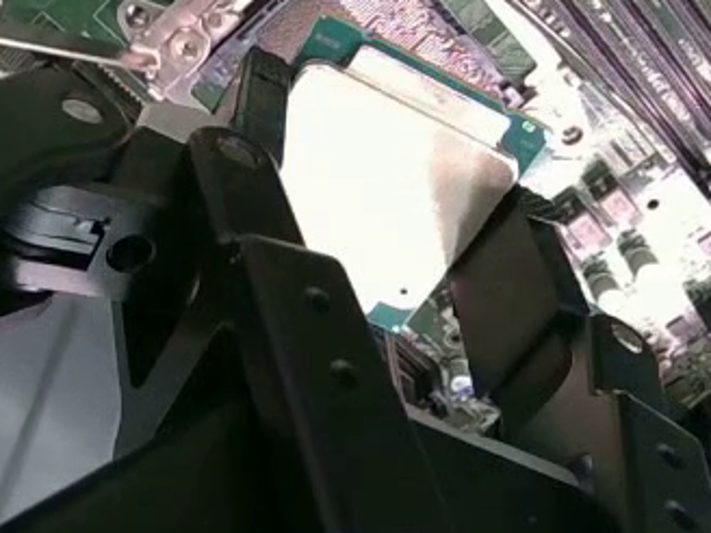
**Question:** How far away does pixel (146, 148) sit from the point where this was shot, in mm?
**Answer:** 114 mm

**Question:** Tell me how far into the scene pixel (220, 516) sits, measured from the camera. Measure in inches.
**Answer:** 2.8 in

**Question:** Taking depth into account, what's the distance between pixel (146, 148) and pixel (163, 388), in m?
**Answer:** 0.033 m

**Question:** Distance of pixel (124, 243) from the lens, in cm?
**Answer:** 11.0 cm

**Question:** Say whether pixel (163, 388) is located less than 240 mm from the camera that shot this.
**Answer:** Yes

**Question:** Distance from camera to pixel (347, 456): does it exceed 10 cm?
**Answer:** No

